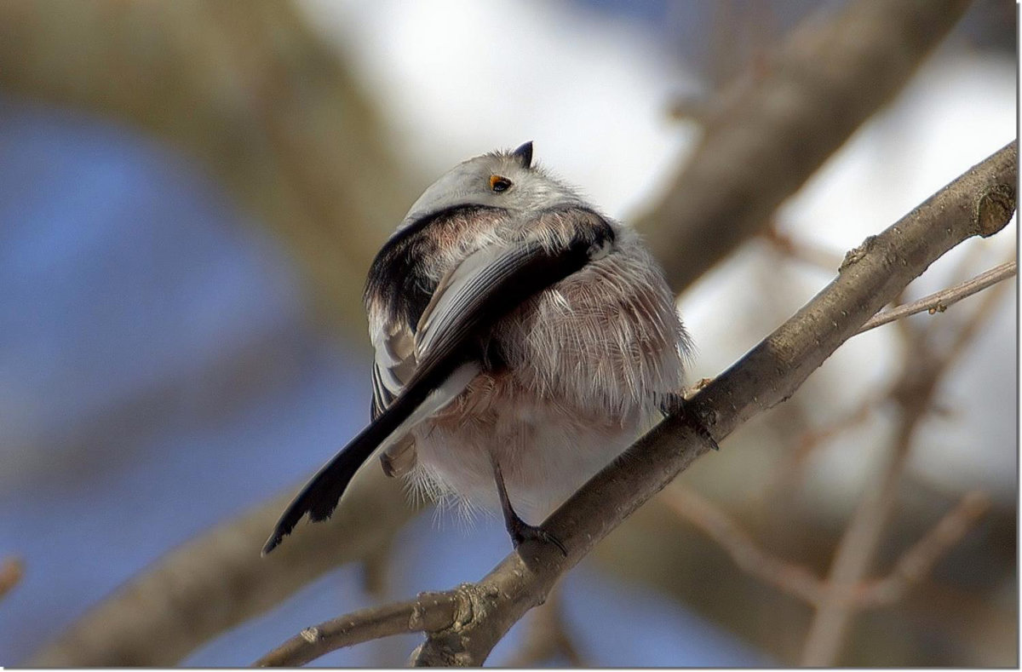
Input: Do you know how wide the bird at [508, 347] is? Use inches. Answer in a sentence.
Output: Measured across, the bird at [508, 347] comes to 2.3 in.
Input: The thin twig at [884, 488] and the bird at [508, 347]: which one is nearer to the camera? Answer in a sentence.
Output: Comparing the thin twig at [884, 488] and the bird at [508, 347], the smaller distance from the camera belongs to the bird.
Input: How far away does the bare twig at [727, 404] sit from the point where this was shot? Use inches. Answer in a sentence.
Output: The distance from the camera to the bare twig at [727, 404] is 11.1 in.
